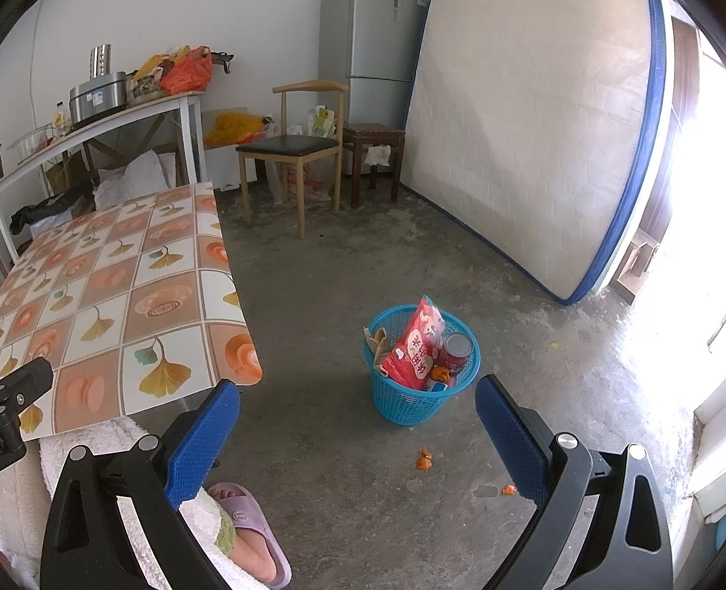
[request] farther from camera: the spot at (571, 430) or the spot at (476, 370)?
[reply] The spot at (571, 430)
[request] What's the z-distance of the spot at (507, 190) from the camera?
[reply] Roughly 4.0 feet
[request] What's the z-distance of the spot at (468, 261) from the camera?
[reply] Roughly 4.2 feet
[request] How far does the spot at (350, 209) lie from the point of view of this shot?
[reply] Roughly 5.3 feet
